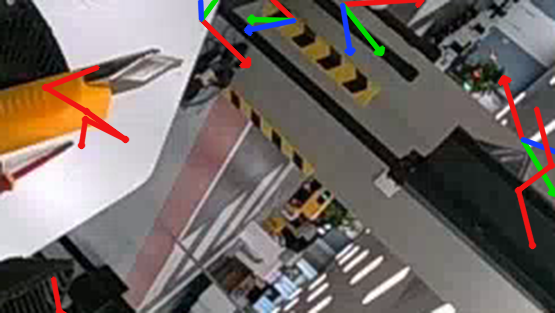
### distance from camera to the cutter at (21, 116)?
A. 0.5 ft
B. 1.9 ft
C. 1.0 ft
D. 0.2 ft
A

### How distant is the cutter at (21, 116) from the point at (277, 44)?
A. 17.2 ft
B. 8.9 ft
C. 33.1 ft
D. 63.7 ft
B

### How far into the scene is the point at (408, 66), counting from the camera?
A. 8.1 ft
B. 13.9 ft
A

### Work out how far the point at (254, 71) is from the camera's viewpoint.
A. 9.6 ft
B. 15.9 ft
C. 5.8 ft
A

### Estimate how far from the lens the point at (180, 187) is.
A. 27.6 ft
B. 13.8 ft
B

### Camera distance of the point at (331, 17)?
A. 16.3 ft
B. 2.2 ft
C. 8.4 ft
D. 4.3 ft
C

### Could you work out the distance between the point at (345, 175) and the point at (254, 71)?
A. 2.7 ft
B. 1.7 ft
A

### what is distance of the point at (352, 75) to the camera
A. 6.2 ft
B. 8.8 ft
B

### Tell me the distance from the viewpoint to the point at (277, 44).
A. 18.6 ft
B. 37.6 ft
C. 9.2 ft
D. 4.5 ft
C

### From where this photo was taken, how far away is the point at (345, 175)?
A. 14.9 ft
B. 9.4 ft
B

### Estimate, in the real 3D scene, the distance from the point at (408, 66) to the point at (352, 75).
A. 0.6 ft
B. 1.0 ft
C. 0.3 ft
B

